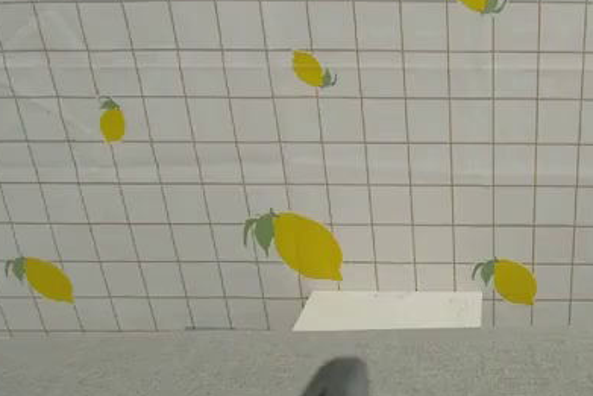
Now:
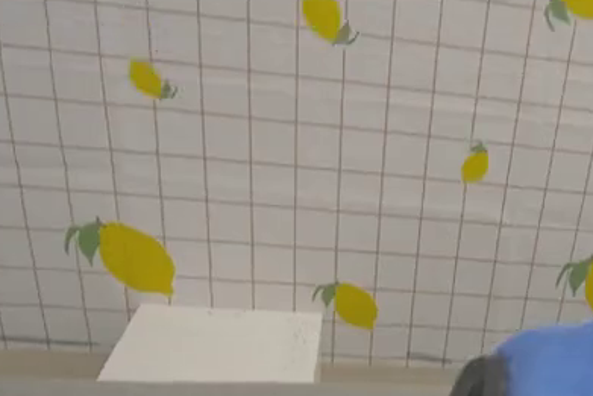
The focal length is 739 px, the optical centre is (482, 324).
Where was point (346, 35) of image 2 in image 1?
[495, 4]
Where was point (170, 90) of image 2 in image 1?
[331, 78]
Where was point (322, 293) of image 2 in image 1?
[481, 271]
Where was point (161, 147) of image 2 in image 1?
[323, 135]
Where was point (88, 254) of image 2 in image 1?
[264, 244]
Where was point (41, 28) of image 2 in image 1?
[212, 29]
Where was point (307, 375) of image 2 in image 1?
hidden
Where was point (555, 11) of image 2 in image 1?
out of view
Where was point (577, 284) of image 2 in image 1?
out of view
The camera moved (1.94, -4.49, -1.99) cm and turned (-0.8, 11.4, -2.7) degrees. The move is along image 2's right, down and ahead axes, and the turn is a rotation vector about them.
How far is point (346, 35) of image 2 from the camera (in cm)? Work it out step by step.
In image 1: (495, 4)
Lens distortion: small
Without the rotation = (495, 4) rotated by (0.8, -11.4, 2.7) degrees = (362, -16)
Parallax in y = -16 - 35 = -51 px
Pixels from centre = -16 - 324 = -340 px
Depth = (focal length * move down - pixels from centre * move ahead) / parallax = (739 * (-4.49) - (-340) * (-1.99)) / (-51) = (-3318.11 - 676.6) / (-51) = -3994.71 / (-51) = 78.3 cm
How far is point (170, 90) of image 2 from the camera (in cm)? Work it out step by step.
In image 1: (331, 78)
Lens distortion: small
Without the rotation = (331, 78) rotated by (0.8, -11.4, 2.7) degrees = (181, 40)
Parallax in y = 40 - 90 = -50 px
Pixels from centre = 40 - 324 = -284 px
Depth = (focal length * move down - pixels from centre * move ahead) / parallax = (739 * (-4.49) - (-284) * (-1.99)) / (-50) = (-3318.11 - 565.16) / (-50) = -3883.27 / (-50) = 77.7 cm
